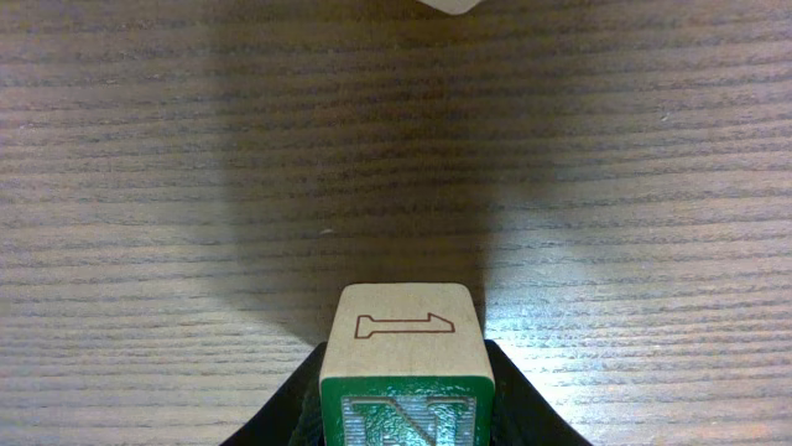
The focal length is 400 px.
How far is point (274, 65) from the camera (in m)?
0.08
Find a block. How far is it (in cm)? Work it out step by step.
Location: (405, 376)
Edge pixels: (323, 364), (489, 364)
Apparent span = 489 - 323 = 166 px
Actual span ≈ 2.9 cm
Distance = focal length · actual span / apparent span = 400 · 2.9 / 166 = 7.0 cm
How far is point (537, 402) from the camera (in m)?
0.07
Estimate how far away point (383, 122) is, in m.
0.08
